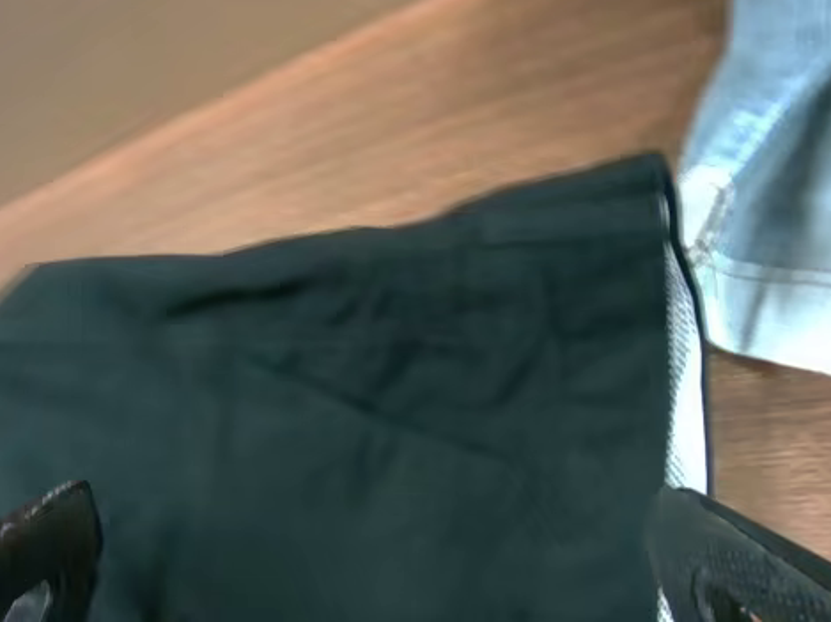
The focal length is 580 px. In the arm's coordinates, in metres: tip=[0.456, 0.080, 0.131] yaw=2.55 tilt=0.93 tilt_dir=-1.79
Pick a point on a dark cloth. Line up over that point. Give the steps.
Dark cloth: at (351, 408)
Where the gripper would land: (544, 534)
Offset right in the picture ≈ -0.073 m
Offset up in the picture ≈ 0.049 m
Picture right, in the arm's axes = (cos(yaw), sin(yaw)) = (cos(2.55), sin(2.55)) = (-0.830, 0.558)
Picture up, in the arm's axes = (-sin(yaw), cos(yaw)) = (-0.558, -0.830)
Move = offset right · picture right + offset up · picture up = -0.073 · (-0.830, 0.558) + 0.049 · (-0.558, -0.830) = (0.033, -0.081) m
Goal = tip + move = (0.456, 0.080) + (0.033, -0.081) = (0.489, -0.001) m
Length of the move = √(0.033² + (-0.081)²) = 0.087 m
Lined up before moving (within 0.02 m)? 0.087 ≥ 0.02, so no
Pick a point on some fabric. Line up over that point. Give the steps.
Fabric: at (821, 169)
Where the gripper would land: (544, 534)
Offset right in the picture ≈ 0.107 m
Offset up in the picture ≈ 0.117 m
Picture right, in the arm's axes = (cos(yaw), sin(yaw)) = (cos(2.55), sin(2.55)) = (-0.830, 0.558)
Picture up, in the arm's axes = (-sin(yaw), cos(yaw)) = (-0.558, -0.830)
Move = offset right · picture right + offset up · picture up = 0.107 · (-0.830, 0.558) + 0.117 · (-0.558, -0.830) = (-0.154, -0.037) m
Goal = tip + move = (0.456, 0.080) + (-0.154, -0.037) = (0.302, 0.043) m
Length of the move = √((-0.154)² + (-0.037)²) = 0.158 m
Lined up before moving (within 0.02 m)? 0.158 ≥ 0.02, so no
